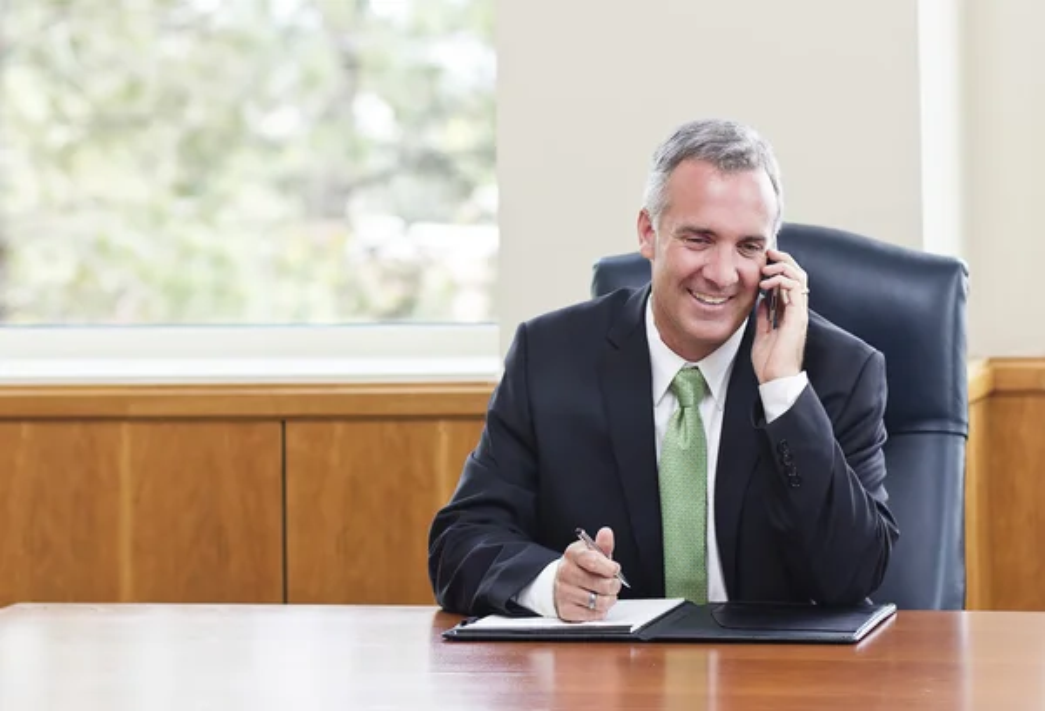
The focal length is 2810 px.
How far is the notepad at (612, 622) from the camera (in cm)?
354.9
